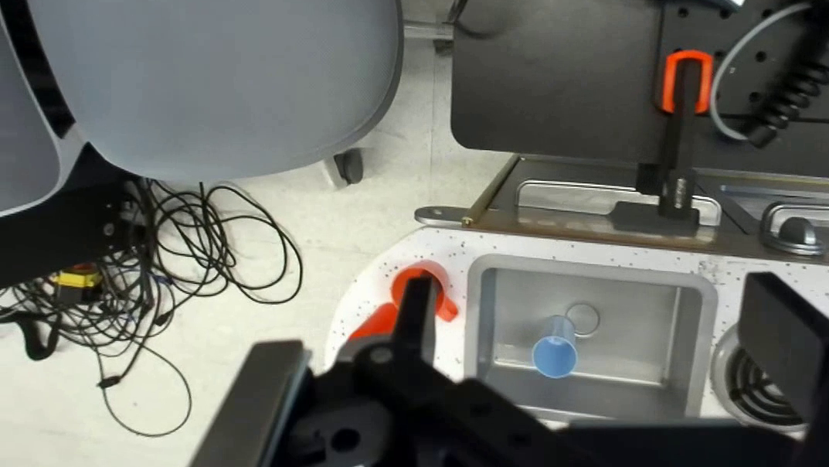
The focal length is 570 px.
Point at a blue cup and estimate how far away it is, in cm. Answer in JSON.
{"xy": [554, 349], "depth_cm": 62.9}
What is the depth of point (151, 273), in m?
1.348
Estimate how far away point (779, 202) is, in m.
0.615
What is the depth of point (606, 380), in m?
0.680
